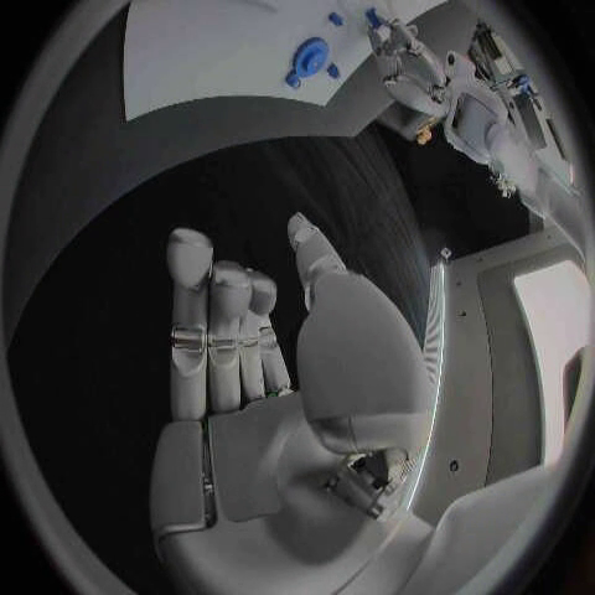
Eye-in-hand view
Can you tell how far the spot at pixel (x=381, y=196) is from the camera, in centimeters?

approximately 145.7 cm

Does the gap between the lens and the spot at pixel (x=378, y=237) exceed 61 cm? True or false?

true

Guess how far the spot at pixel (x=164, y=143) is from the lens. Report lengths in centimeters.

approximately 14.8 cm

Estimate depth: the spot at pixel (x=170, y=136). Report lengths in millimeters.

approximately 148 mm

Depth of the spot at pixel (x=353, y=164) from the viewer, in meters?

approximately 1.207 m

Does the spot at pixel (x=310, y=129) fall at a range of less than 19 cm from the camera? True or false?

false

